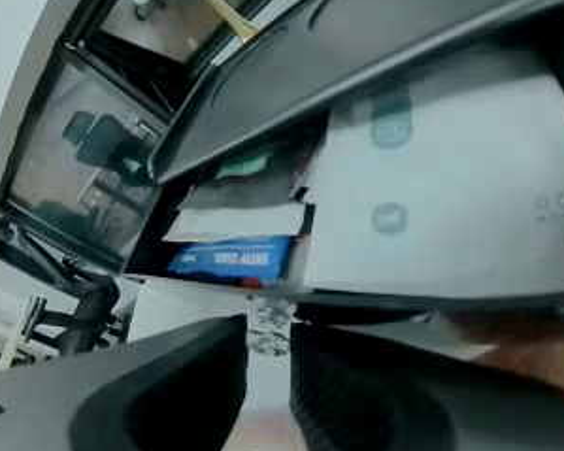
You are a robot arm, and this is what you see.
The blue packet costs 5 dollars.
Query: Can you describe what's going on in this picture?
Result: A dark gripper is pointed at an open black container holding packets and a large white item. The view is tilted, and behind it there is a glass-walled area with furniture. Part of a hand seems to show near the lower right.
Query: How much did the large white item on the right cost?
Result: I can't tell its price from the photo.
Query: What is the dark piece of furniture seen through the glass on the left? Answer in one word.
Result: Chair
Query: does the blue packet located at (x=236, y=261) sit further than 3.2 inches away from the lens
Result: yes
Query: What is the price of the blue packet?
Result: 5 dollars
